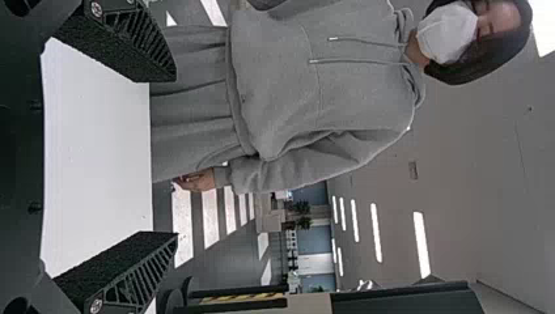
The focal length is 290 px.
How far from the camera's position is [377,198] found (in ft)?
19.61

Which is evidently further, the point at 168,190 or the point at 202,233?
the point at 202,233

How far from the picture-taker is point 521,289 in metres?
2.18

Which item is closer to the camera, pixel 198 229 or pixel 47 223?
pixel 47 223

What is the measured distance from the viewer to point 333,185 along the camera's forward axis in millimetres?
12610

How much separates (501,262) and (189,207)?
2777 millimetres

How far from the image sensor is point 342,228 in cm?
1108.6

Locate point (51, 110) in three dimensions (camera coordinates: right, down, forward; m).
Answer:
(-0.298, -0.059, 0.365)

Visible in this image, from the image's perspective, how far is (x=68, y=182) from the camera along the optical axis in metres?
0.38

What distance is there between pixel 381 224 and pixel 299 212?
8.39 meters

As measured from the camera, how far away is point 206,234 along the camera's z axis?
306.5 centimetres

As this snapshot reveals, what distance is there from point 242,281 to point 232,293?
2343 mm

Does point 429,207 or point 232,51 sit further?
point 429,207

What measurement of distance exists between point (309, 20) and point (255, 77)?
7.67 inches

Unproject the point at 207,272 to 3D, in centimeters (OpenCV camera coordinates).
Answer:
(-79.7, 125.5, 303.2)

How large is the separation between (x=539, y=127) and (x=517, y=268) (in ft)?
3.67

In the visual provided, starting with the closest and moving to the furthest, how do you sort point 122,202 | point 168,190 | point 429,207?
point 122,202 < point 168,190 < point 429,207

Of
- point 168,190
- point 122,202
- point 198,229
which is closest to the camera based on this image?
point 122,202

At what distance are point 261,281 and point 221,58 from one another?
656.9 cm

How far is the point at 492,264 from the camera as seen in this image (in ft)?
8.14

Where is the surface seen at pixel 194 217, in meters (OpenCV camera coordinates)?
(-0.864, 0.613, 2.801)

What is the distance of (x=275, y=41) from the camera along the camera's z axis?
638 mm

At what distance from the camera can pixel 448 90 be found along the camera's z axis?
296.1 cm
